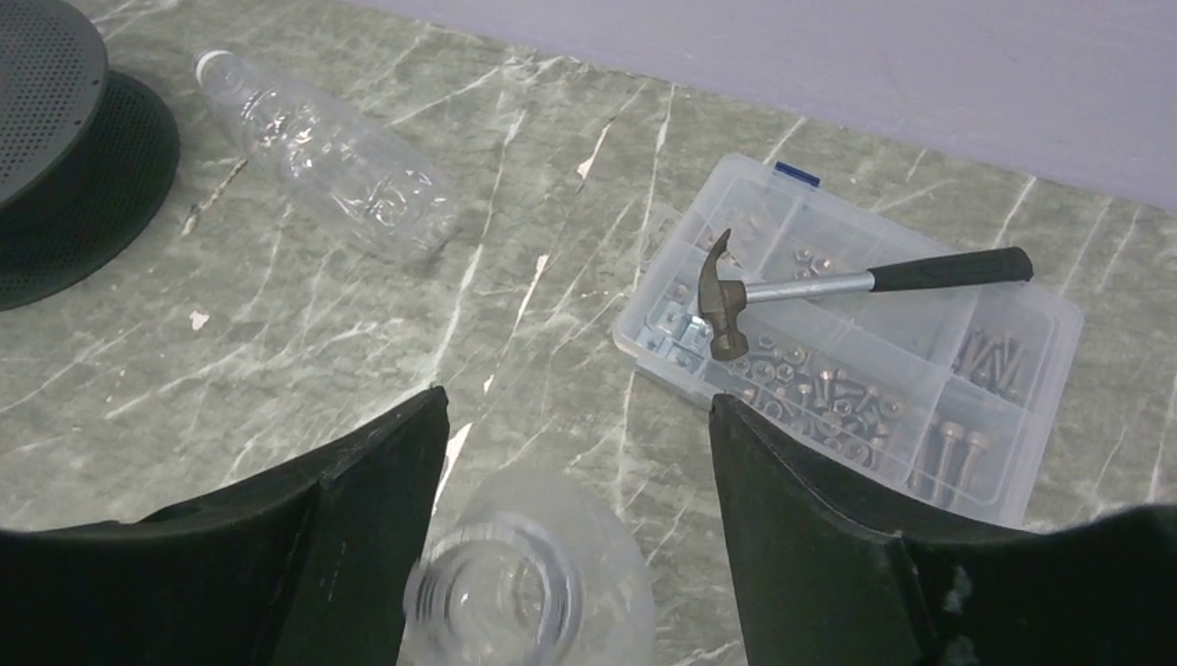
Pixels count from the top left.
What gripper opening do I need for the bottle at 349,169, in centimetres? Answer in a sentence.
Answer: I'd estimate 6.4 centimetres.
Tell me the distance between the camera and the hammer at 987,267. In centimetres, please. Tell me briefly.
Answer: 29.6 centimetres from the camera.
